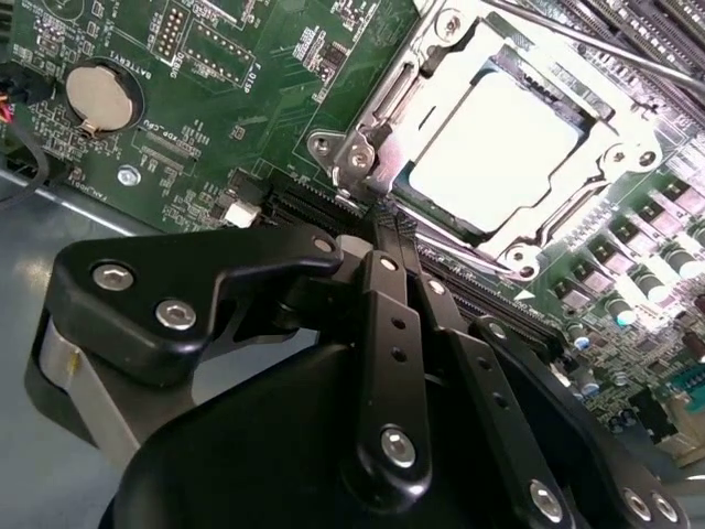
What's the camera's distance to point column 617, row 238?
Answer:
Point column 617, row 238 sits about 16.1 centimeters away.
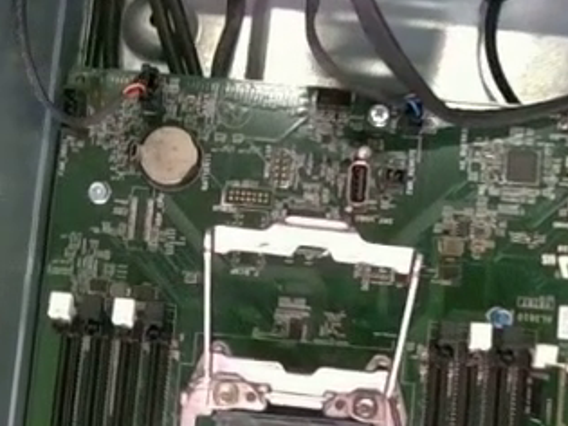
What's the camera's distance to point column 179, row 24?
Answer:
Point column 179, row 24 sits about 27.0 centimeters away.
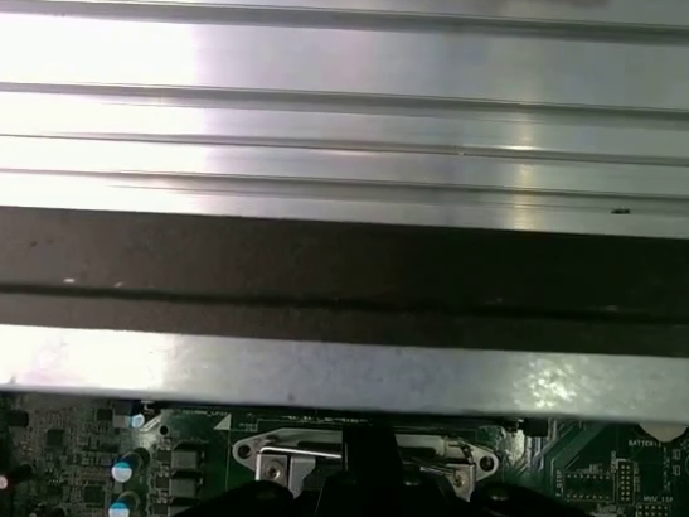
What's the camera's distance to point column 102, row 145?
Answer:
Point column 102, row 145 sits about 23.0 centimeters away.
